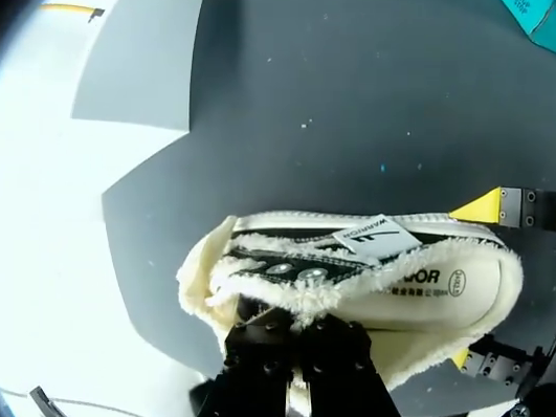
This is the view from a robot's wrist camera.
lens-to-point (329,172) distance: 16 cm
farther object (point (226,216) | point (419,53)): Point (226,216)
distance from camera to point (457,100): 11 cm
